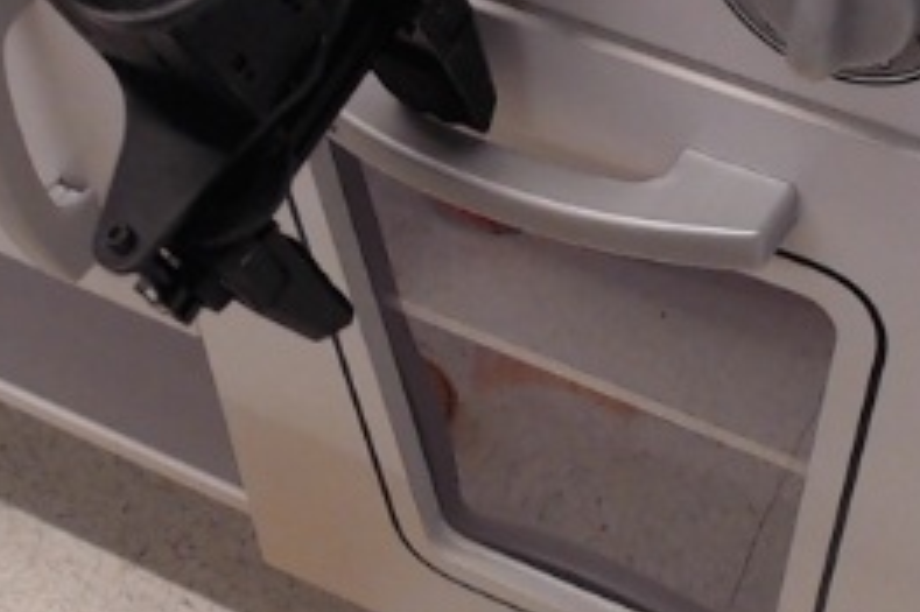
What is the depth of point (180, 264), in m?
0.430
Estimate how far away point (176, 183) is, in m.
0.417
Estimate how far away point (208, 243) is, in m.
0.426
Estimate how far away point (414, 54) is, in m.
0.460
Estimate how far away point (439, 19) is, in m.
0.449
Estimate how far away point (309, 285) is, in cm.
44.6
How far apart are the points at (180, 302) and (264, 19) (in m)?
0.062
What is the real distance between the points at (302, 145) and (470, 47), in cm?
4.5
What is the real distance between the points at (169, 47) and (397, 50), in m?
0.076
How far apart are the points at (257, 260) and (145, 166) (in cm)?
2.9
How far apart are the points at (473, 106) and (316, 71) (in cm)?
6.0
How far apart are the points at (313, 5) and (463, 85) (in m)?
0.058
